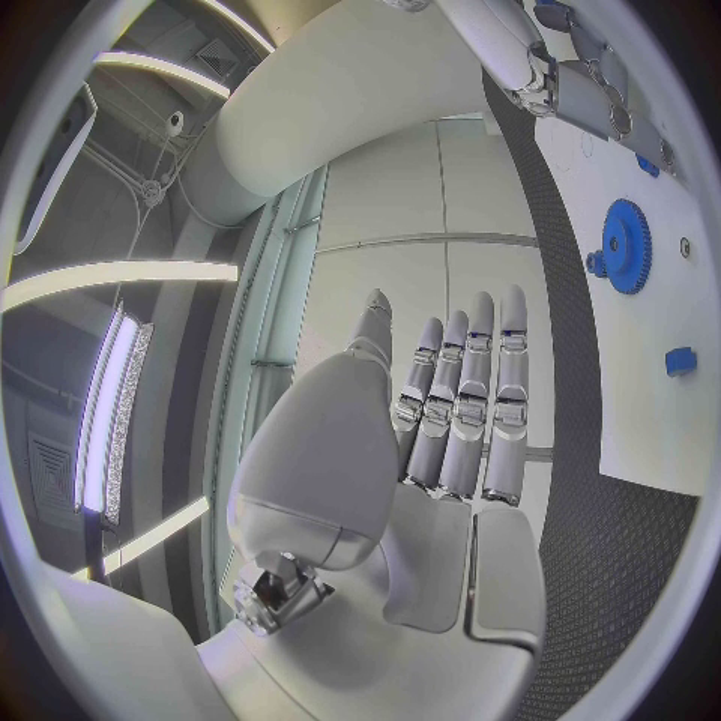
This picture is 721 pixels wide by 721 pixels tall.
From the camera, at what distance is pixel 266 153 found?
979 millimetres

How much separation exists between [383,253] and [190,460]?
84.61 inches

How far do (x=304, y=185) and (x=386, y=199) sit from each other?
1.484 meters

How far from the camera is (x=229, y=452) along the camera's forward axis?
164.2 centimetres

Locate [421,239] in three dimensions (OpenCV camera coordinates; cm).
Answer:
(30.4, -51.5, 96.6)

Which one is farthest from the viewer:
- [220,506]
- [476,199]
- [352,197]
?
[220,506]

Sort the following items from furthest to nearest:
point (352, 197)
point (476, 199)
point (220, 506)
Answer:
point (220, 506) → point (352, 197) → point (476, 199)

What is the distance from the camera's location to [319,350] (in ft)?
3.763

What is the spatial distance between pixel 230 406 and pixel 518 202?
99.37 inches

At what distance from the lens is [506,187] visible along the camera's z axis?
2.565ft

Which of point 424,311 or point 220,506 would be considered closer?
point 424,311

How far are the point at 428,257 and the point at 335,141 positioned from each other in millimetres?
829

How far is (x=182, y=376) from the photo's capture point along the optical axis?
1.438 m

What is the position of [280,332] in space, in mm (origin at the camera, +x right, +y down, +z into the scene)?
(-784, -219, 1802)

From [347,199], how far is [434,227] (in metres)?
0.634

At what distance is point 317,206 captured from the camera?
70.30 inches

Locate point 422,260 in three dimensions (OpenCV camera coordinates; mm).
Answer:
(301, -411, 952)

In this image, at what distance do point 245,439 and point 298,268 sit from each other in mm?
1466

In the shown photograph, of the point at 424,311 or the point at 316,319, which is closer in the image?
the point at 424,311

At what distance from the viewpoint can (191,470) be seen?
138.2cm

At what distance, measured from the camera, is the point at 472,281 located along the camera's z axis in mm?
840

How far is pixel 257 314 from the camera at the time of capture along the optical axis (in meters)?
1.938

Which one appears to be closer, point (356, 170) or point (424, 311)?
point (424, 311)
